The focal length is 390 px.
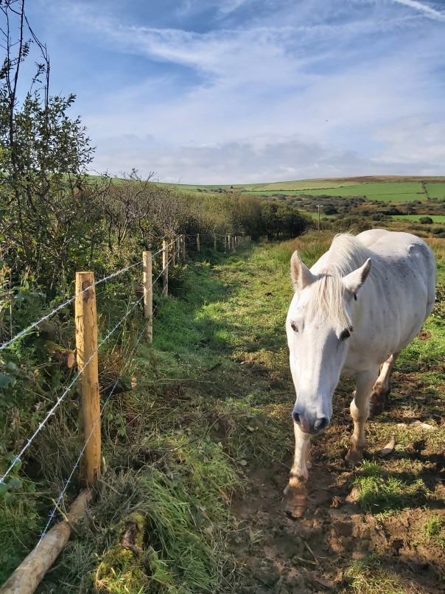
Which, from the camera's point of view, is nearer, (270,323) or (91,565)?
(91,565)

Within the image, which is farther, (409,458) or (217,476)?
(409,458)

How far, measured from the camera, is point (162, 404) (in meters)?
3.88

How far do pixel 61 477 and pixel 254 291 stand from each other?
376 inches

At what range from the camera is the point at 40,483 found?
7.90 ft

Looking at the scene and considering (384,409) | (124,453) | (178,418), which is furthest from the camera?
(384,409)

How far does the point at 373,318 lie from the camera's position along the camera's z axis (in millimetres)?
3410

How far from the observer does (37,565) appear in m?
1.87

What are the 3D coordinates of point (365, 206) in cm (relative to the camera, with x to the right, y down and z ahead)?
(2041, -1286, 5500)

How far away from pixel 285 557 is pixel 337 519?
0.56 metres

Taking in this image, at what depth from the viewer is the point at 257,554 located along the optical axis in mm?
2498

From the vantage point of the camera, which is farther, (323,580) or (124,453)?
(124,453)

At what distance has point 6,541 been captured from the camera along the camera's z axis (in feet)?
6.70

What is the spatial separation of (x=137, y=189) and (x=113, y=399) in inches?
431

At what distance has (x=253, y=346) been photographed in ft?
21.5

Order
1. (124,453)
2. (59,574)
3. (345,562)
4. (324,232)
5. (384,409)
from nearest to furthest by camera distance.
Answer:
(59,574), (345,562), (124,453), (384,409), (324,232)

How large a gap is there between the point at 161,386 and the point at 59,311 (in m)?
1.44

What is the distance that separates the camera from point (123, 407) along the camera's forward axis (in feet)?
11.5

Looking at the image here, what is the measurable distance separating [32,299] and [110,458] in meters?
1.28

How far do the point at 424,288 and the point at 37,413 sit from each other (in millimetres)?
4335

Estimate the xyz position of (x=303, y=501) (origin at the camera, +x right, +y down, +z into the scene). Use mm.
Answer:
(631, 1586, 2994)

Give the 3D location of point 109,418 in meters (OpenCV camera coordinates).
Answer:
(-0.89, 0.96, 3.05)

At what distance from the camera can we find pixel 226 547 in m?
2.48
